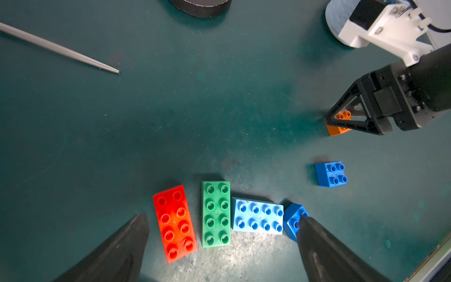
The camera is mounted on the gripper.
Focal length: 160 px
Question: What distance along the pointing axis separates the jaws from the blue square brick at (292, 216) (cm)? Round it. Don't use digits.
Answer: seven centimetres

Question: Current distance from fingertips to the red brick at (174, 223) (cm)? Round it. Don't use digits.
Answer: nine centimetres

Question: How far to the left or right of where the gripper is pointing is the blue square brick at (292, 216) (cm)? Round it. Don't use digits.
Answer: right by nine centimetres

